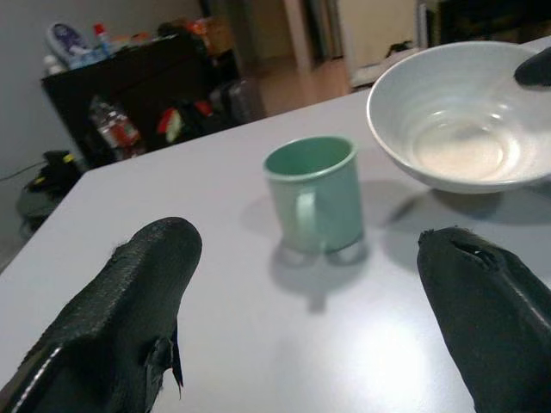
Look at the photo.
- To tow the bowl at x=452, y=118 closer to the centre of the photo, which side of it should the rope be tied to, right or left?
- Left
- Is it false that the bowl at x=452, y=118 sits left of the photo's centre?
- Yes
